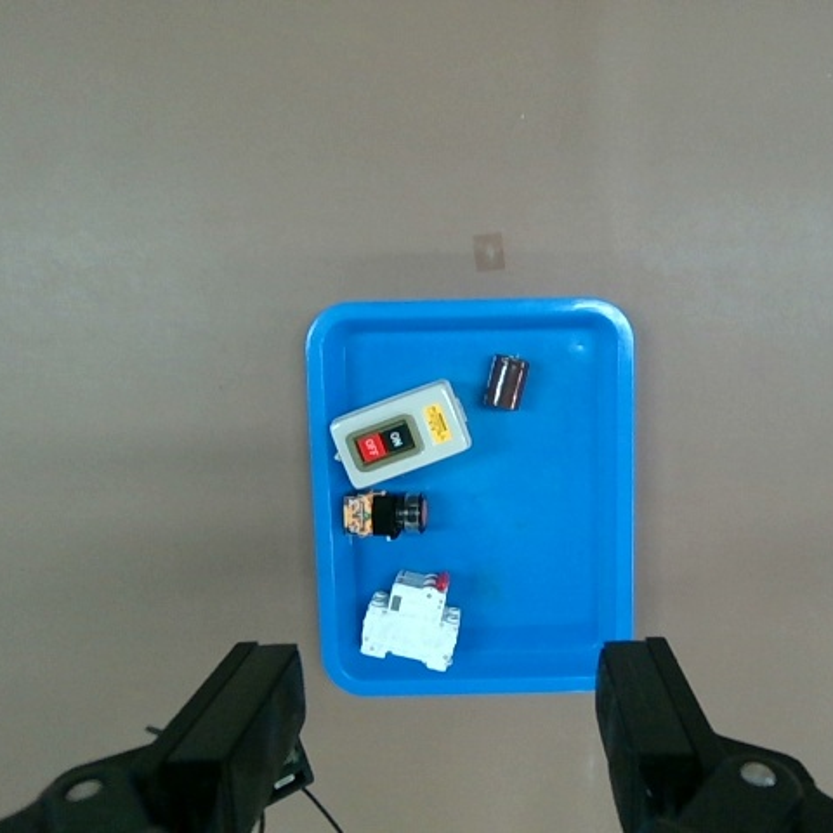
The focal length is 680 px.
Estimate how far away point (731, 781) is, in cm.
12.6
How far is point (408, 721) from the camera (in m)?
0.61
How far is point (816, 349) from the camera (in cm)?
56.8
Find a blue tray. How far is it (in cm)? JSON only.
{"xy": [531, 511], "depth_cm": 58.3}
